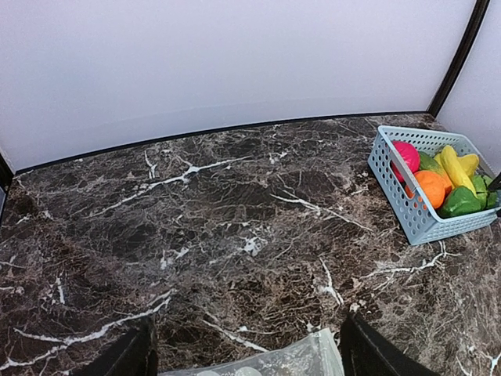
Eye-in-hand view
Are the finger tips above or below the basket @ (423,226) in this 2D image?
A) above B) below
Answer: B) below
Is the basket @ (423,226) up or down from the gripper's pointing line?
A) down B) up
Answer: A) down
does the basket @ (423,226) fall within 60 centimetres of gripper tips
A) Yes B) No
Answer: A) Yes
